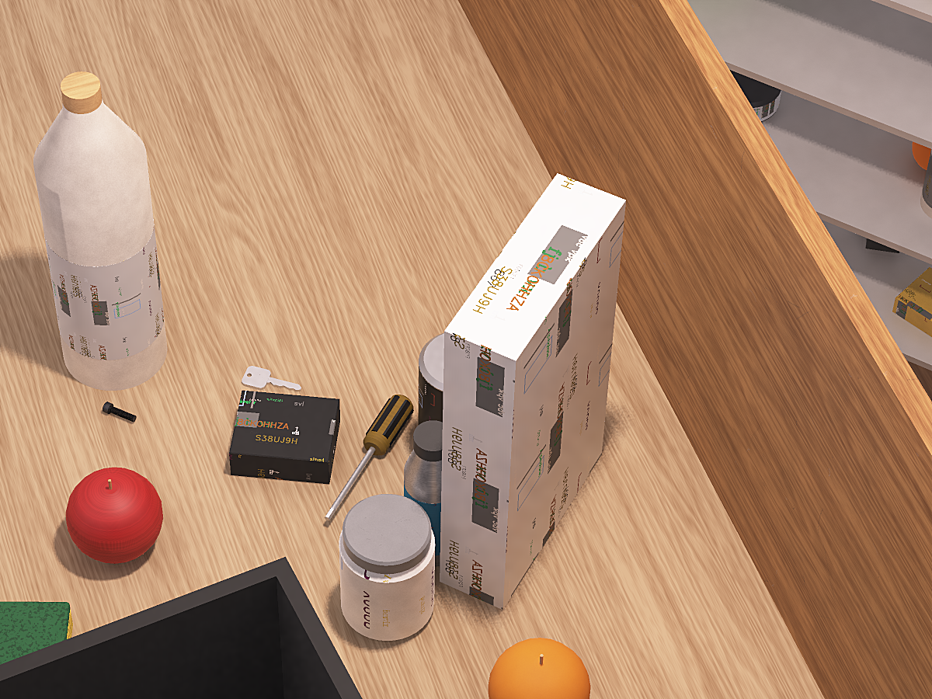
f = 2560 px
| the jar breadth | 7 cm. |
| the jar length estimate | 12 cm. |
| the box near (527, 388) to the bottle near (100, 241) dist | 39 cm. |
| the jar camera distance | 191 cm. |
